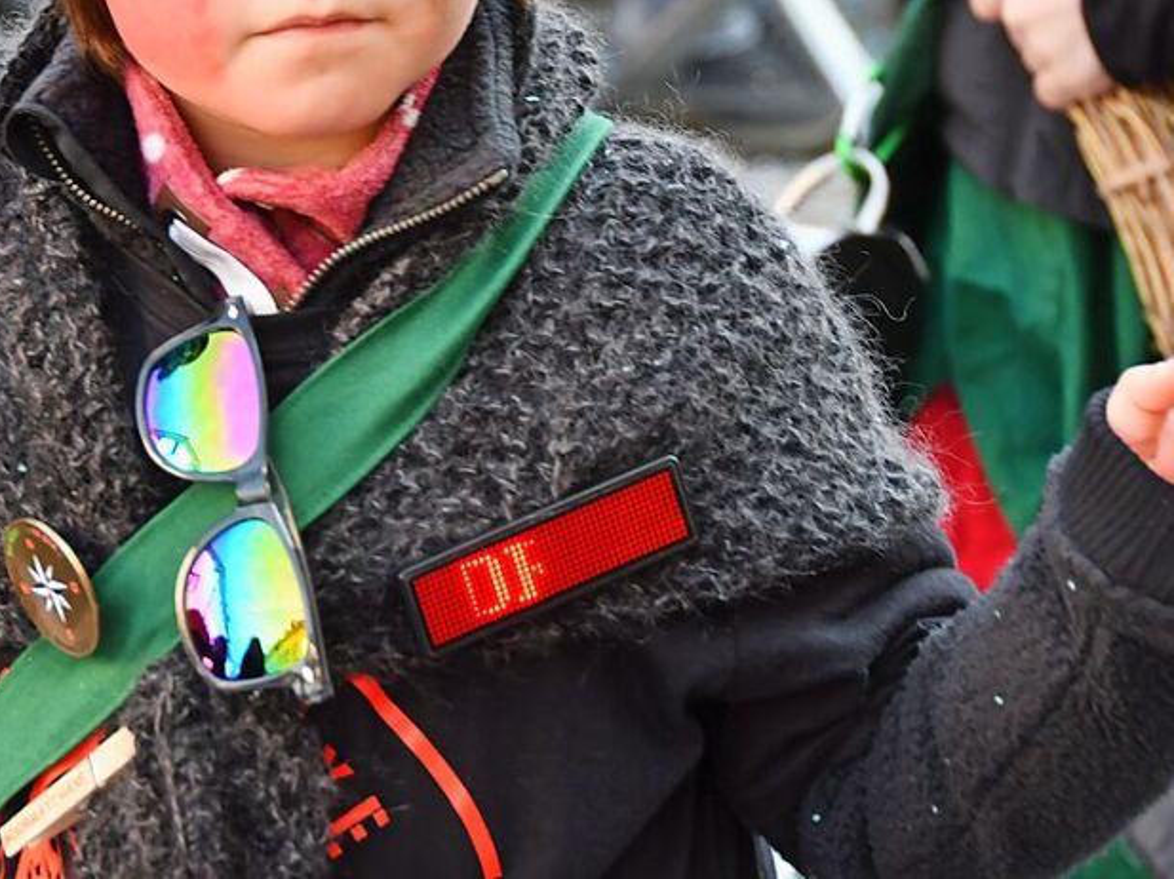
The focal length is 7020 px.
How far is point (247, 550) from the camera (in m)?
2.22
